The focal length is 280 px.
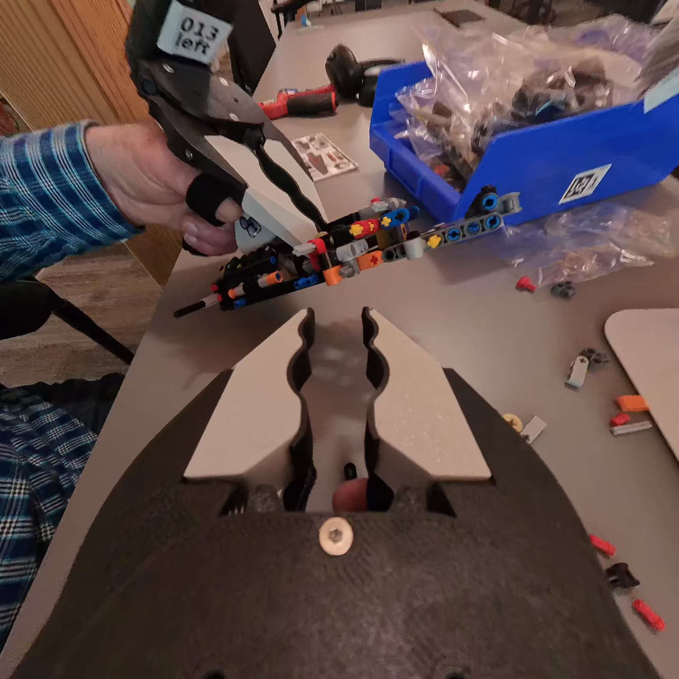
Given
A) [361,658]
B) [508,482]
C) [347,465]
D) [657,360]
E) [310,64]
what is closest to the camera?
[361,658]

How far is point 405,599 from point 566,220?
0.370 metres

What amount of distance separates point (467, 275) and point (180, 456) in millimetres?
275

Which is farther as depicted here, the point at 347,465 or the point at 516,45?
the point at 516,45

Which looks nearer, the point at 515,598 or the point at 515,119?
the point at 515,598

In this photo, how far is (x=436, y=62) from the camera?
0.287m

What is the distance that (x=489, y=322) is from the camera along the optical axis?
9.45 inches

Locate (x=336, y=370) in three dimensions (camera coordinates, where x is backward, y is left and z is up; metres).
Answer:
(-0.227, 0.002, -0.025)

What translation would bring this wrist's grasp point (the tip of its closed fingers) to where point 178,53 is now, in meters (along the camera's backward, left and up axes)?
(-0.027, 0.102, 0.165)

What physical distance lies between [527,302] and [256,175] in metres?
0.237

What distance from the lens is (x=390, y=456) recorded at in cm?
6.9

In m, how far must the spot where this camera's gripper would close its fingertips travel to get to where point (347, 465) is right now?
0.099

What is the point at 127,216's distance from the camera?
0.789ft

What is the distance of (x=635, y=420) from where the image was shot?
18.6 cm

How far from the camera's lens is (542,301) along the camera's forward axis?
24.7cm

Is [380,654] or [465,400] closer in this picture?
[380,654]

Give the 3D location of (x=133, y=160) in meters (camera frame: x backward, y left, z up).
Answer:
(-0.199, 0.144, 0.125)

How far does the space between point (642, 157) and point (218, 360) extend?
1.471 feet

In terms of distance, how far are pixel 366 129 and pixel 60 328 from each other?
1.624 meters

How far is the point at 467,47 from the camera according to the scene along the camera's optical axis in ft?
0.888

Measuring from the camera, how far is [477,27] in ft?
2.815

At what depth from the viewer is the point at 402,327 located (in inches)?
9.62

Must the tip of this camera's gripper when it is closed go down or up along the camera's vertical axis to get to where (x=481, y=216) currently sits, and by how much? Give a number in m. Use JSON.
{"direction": "up", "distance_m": 0.038}

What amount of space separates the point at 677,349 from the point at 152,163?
393 millimetres

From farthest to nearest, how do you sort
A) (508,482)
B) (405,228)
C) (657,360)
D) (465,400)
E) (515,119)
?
1. (515,119)
2. (657,360)
3. (405,228)
4. (465,400)
5. (508,482)

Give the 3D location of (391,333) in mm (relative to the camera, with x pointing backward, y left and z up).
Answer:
(-113, -21, 2)

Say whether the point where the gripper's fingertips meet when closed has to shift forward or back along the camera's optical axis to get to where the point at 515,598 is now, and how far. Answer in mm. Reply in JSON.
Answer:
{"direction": "back", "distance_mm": 110}
